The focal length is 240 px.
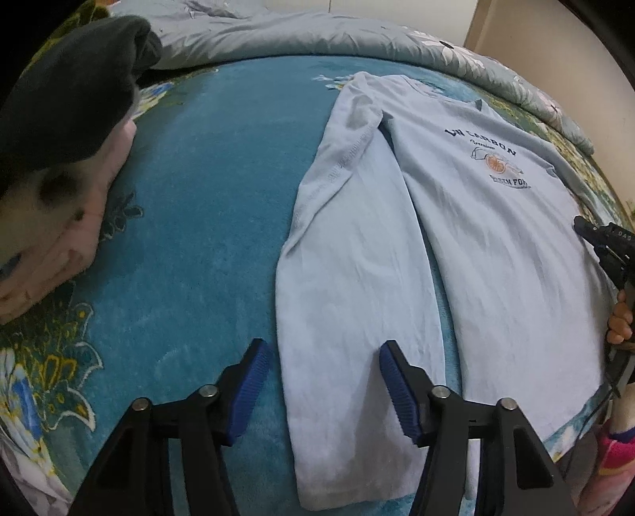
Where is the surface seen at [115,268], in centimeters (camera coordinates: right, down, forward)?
(-15.7, -0.8, 13.7)

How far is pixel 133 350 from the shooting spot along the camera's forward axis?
0.116 metres

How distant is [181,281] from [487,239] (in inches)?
8.88

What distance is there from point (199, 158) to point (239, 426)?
22.3cm

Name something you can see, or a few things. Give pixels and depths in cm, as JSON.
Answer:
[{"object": "teal floral plush blanket", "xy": [206, 191], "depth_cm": 17.2}]

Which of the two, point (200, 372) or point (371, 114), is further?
point (371, 114)

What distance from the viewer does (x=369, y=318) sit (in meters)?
0.132

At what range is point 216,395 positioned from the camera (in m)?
0.072

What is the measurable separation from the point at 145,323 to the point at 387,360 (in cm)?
14.4

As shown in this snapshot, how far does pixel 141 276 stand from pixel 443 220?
224 mm

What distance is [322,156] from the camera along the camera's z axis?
17.5 centimetres

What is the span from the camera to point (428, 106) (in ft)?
0.853

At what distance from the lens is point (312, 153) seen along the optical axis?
0.649 feet

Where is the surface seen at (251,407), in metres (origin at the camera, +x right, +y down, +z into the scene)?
(-0.028, 0.051, 0.085)

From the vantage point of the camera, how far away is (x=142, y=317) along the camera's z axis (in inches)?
4.92

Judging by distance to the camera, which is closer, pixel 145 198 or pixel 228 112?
pixel 145 198

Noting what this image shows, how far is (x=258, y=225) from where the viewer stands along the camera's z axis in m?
0.159

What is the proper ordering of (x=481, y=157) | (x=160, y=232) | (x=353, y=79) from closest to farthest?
(x=160, y=232)
(x=481, y=157)
(x=353, y=79)
